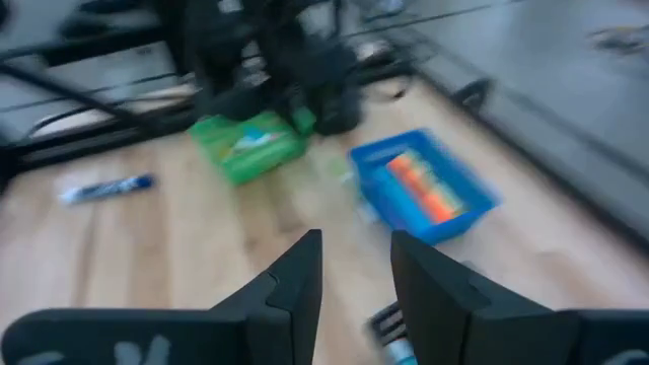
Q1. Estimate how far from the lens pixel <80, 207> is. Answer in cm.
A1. around 46.4 cm

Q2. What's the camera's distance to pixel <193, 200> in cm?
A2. around 46.2 cm

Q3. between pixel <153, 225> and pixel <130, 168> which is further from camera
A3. pixel <130, 168>

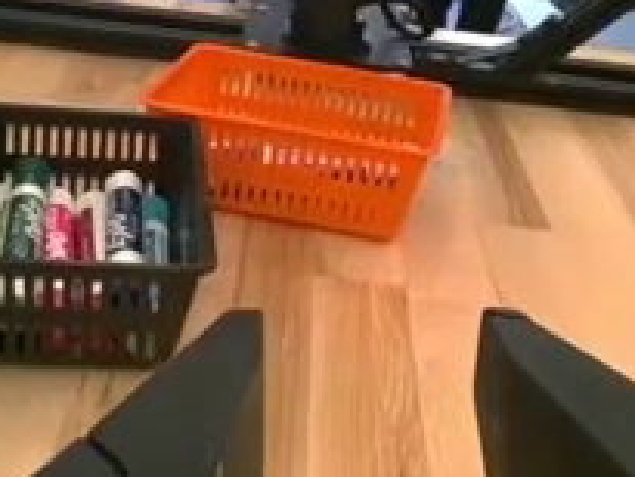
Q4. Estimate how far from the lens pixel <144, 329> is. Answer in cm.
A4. around 38.1 cm

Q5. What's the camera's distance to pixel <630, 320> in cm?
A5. around 47.7 cm

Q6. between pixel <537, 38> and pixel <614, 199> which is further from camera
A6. pixel <537, 38>

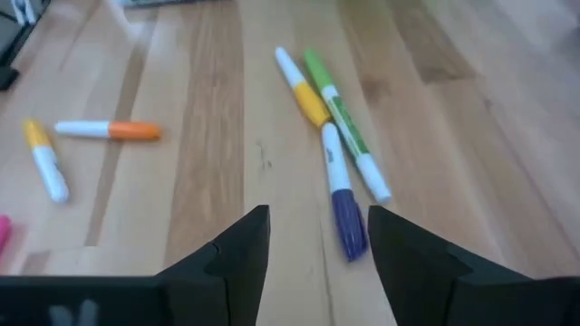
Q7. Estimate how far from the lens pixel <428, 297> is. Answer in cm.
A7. around 6.8 cm

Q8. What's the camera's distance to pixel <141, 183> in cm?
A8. around 19.2 cm

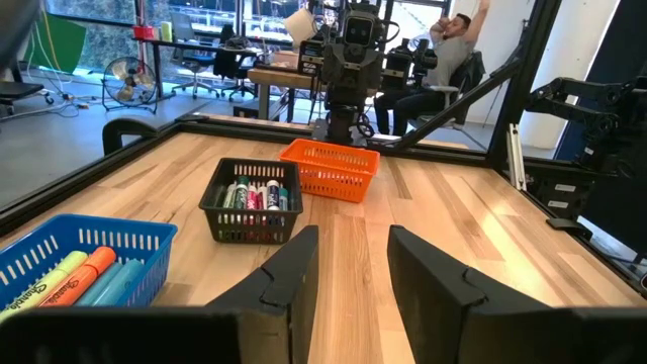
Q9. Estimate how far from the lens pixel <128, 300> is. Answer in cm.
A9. around 24.7 cm

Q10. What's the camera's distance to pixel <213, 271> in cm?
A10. around 33.8 cm

